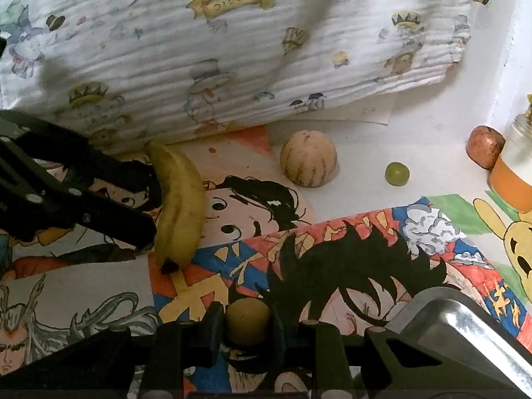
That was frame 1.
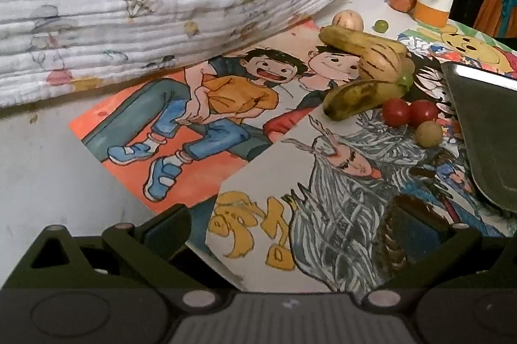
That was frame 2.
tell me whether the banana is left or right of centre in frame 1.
Left.
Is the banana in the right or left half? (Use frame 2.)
Right.
